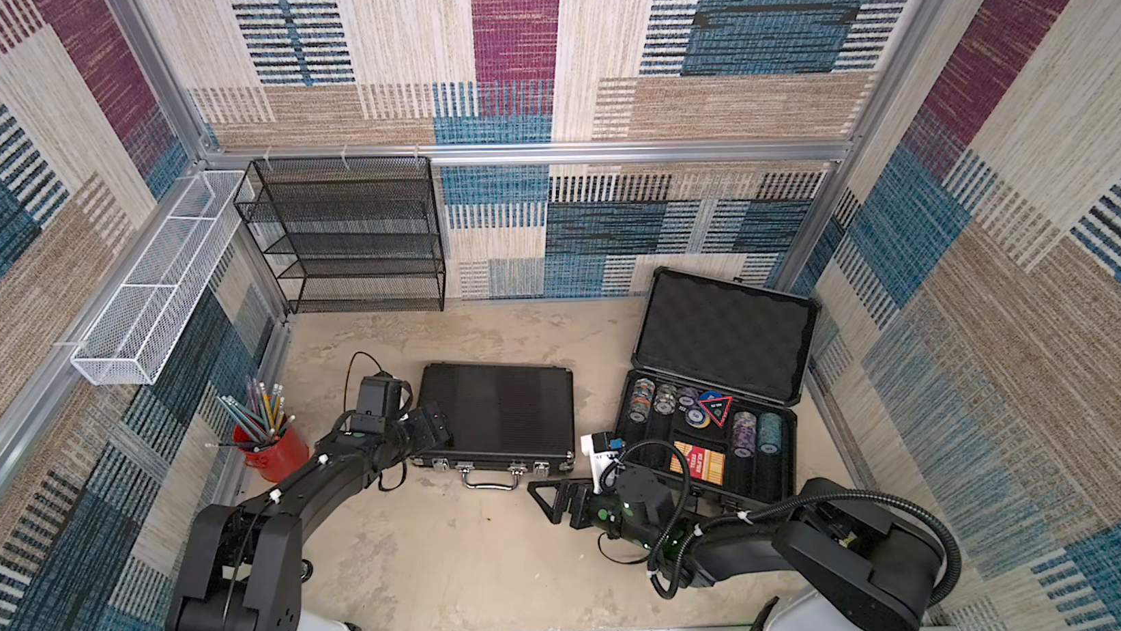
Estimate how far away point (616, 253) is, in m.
1.179
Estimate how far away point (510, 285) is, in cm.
124.3
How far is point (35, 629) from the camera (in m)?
0.618
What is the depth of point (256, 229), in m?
1.094
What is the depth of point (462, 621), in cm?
79.8
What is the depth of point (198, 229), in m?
0.876
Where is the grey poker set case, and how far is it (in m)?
(714, 382), 1.012 m
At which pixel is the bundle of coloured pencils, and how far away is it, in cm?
(261, 417), 89.9 cm
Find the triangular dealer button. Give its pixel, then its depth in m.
(717, 408), 1.000 m
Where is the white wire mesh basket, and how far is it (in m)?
(134, 338), 0.717 m
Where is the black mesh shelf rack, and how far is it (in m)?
(338, 234), 1.116 m
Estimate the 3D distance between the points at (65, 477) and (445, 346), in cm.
67.5
